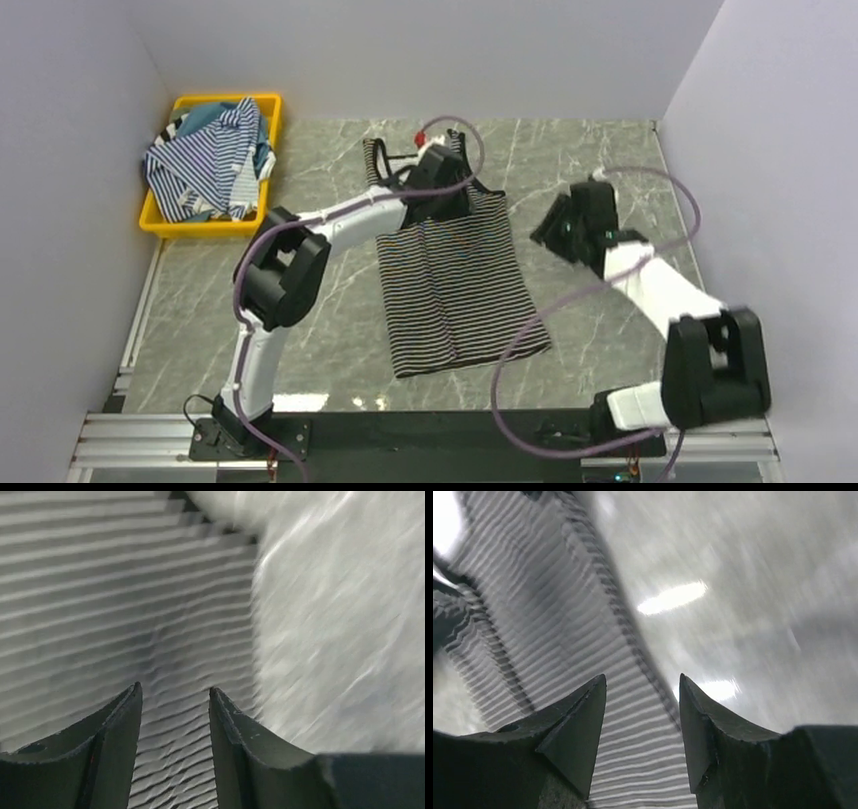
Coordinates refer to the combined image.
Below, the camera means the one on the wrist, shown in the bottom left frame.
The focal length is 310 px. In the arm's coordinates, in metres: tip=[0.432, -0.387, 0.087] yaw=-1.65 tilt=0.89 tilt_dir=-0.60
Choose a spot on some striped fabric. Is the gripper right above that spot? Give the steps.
Striped fabric: pixel (78, 582)
Going straight down, the gripper lands at: (125, 669)
Offset right in the picture: about -0.029 m
Offset up in the picture: about 0.055 m
Picture right, in the arm's axes = (cos(yaw), sin(yaw)) = (cos(-1.65), sin(-1.65)) = (-0.079, -0.997)
Picture up, in the arm's axes = (-sin(yaw), cos(yaw)) = (0.997, -0.079)
Move = offset right * picture right + offset up * picture up = -0.029 * (-0.079, -0.997) + 0.055 * (0.997, -0.079) = (0.057, 0.025) m
Target = tip + move = (0.432, -0.387) + (0.057, 0.025) = (0.489, -0.362) m
Distance to move = sqrt(0.057^2 + 0.025^2) = 0.062 m
Lined up (within 0.02 m)? 0.062 >= 0.02, so no
